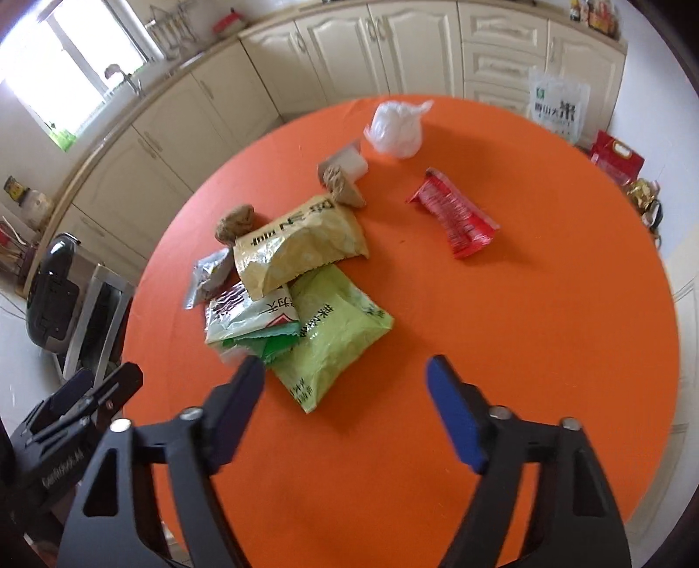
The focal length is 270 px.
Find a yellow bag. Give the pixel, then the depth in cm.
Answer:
[301,244], 18.0 cm

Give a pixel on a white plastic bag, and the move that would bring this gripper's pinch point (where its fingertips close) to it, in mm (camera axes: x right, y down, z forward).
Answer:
(395, 128), offset (39, -167, 60)

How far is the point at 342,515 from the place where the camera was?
4.73 inches

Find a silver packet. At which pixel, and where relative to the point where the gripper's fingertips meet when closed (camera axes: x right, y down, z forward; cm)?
(210, 275), offset (-11.3, -4.7, 7.3)

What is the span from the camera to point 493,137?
0.679 feet

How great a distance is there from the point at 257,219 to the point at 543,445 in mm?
259

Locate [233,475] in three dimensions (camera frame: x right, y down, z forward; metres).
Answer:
(-0.079, 0.132, 0.145)

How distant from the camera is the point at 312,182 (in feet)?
0.783

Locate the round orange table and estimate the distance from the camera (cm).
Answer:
(524, 349), 13.4 cm

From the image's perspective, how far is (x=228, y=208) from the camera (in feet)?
0.854

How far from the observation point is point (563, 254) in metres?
0.147

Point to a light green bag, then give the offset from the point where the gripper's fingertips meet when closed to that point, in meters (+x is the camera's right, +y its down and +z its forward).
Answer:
[337, 337], offset (-0.006, -0.008, 0.026)

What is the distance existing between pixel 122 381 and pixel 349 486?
0.453 feet

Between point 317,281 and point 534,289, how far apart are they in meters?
0.149

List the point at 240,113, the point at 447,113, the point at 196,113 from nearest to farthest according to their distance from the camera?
the point at 447,113, the point at 196,113, the point at 240,113

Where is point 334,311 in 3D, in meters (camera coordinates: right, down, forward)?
(-0.007, 0.014, 0.166)

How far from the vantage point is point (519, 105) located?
2.912ft

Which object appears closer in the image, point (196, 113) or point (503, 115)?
point (503, 115)

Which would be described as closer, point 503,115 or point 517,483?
point 517,483

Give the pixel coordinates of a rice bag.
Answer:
(559,104)

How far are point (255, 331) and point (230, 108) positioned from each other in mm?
1791

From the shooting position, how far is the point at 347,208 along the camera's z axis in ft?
0.668

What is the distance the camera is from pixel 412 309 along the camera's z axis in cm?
16.4
